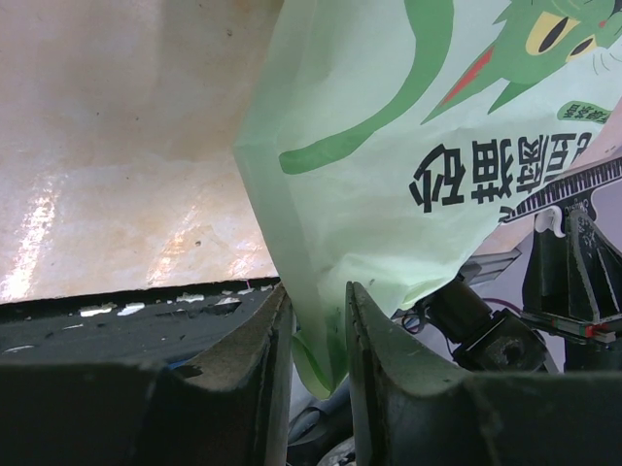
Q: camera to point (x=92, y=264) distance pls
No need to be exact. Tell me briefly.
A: Seen from the camera, point (x=92, y=264) lies at a depth of 6in.
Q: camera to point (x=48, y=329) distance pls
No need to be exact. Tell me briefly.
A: Seen from the camera, point (x=48, y=329) lies at a depth of 7in.
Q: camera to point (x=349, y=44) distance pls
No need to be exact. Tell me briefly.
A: Seen from the camera, point (x=349, y=44) lies at a depth of 5in.
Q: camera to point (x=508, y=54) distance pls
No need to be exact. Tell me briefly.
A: Seen from the camera, point (x=508, y=54) lies at a depth of 6in.
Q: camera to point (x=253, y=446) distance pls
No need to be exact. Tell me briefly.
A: Seen from the camera, point (x=253, y=446) lies at a depth of 3in.
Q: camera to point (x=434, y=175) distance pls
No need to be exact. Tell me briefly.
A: Seen from the camera, point (x=434, y=175) lies at a depth of 6in.
